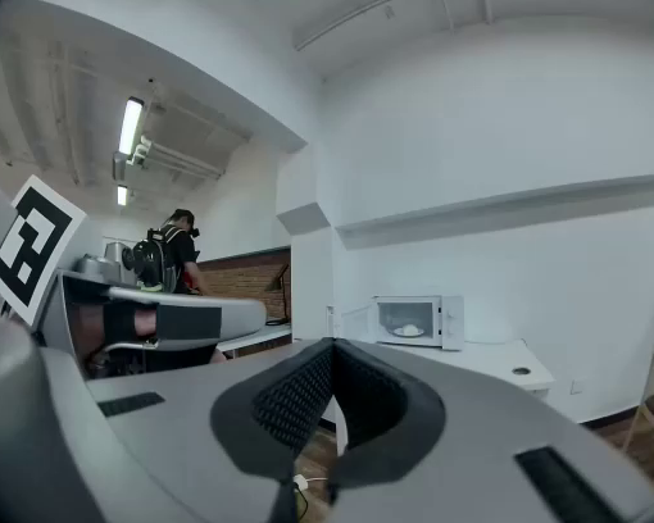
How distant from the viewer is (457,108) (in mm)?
866

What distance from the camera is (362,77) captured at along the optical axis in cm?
131.2

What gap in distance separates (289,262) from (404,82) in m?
1.870

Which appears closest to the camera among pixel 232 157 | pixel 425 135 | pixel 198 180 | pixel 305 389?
pixel 305 389

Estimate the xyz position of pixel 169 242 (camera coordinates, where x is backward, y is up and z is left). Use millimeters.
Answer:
(-1136, 104, 1079)

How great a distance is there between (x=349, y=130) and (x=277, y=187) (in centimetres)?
76.5

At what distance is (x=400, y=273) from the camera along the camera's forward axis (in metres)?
1.231

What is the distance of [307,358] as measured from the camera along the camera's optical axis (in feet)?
0.288

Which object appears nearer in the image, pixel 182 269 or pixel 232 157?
pixel 182 269

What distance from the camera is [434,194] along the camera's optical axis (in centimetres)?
97.4

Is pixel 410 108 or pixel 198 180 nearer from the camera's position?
pixel 410 108

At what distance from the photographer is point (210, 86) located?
0.813 meters

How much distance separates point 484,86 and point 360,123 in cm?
95.2

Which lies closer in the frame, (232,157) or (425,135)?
(425,135)

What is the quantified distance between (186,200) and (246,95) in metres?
4.337

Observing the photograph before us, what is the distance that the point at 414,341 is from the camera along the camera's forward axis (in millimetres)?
885

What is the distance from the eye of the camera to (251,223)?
2121 mm

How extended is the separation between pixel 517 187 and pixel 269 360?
1.262 meters

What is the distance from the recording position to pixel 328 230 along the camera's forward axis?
1377 millimetres

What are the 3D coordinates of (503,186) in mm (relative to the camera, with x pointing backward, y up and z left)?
(-748, 379, -934)

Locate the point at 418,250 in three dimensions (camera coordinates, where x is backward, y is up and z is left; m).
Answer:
(-1.169, 0.063, -0.591)

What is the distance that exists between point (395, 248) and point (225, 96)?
1.518 metres

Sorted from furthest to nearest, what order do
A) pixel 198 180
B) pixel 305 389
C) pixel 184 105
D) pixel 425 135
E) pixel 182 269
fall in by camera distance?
pixel 198 180 > pixel 184 105 > pixel 182 269 > pixel 425 135 > pixel 305 389
